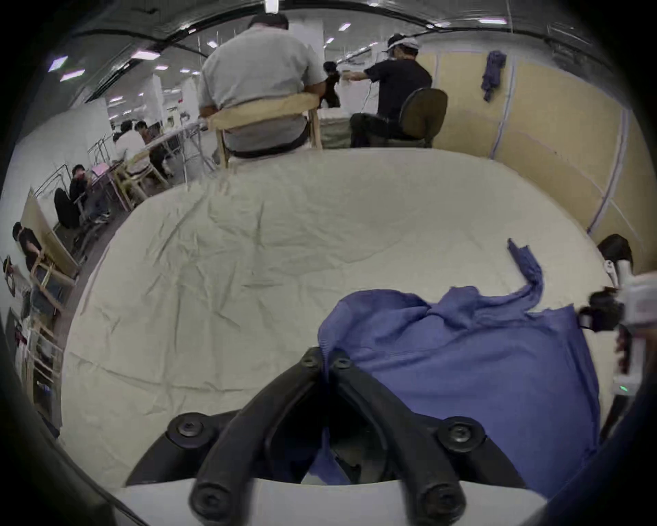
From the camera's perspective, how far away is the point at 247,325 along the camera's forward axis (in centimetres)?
22.4

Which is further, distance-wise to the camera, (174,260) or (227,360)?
(174,260)

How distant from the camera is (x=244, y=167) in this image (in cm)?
60.0

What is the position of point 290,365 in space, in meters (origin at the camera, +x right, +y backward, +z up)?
(-0.041, -0.191, -0.111)

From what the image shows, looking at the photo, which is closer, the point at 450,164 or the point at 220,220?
the point at 220,220

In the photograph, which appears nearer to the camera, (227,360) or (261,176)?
(227,360)

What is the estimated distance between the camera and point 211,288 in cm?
26.2

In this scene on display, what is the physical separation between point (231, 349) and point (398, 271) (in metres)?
0.24

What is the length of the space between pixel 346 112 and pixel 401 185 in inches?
63.83

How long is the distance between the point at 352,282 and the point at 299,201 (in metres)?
0.23

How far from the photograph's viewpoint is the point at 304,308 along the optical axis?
0.24 metres

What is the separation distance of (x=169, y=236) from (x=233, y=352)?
356mm

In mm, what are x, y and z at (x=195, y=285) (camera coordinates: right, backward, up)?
(-215, -267, -34)

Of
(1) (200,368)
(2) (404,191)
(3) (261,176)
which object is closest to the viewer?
(1) (200,368)

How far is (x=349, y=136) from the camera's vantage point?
1.48 meters

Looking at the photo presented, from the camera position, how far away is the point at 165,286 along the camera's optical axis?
26.6 centimetres

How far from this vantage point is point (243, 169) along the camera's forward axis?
1.923 feet

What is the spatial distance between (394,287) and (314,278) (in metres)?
0.11

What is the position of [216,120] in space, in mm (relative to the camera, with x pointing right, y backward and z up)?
(-476, -584, 608)

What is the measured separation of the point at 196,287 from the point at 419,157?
78.7 cm

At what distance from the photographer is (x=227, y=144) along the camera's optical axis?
727mm

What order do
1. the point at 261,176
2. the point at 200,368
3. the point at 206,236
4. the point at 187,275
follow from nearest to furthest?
the point at 200,368, the point at 187,275, the point at 206,236, the point at 261,176

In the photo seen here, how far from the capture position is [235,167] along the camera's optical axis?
619 mm
